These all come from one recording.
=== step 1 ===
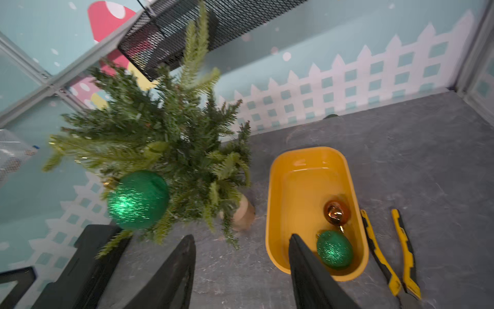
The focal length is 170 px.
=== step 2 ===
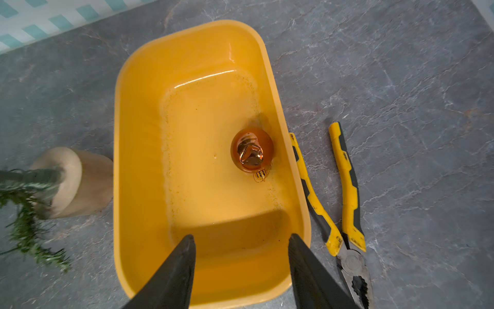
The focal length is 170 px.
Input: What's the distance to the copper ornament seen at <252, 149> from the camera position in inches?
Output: 6.8 inches.
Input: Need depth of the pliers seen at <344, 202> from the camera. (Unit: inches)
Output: 7.1 inches.
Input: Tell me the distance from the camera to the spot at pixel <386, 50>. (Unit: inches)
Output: 8.7 inches.
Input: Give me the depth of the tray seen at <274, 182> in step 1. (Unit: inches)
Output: 16.5 inches.
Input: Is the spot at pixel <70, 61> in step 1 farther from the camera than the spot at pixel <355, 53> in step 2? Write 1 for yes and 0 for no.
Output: 1
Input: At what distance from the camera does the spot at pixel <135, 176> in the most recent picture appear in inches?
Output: 7.1 inches.
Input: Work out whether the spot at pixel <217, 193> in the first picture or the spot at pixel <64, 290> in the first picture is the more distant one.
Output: The spot at pixel <64, 290> in the first picture.
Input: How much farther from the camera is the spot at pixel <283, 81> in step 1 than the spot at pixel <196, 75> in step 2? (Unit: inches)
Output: 11.1 inches.
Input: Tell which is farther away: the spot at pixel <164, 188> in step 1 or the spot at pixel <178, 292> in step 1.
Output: The spot at pixel <164, 188> in step 1.
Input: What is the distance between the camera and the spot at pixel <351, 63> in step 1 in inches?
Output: 18.2 inches.
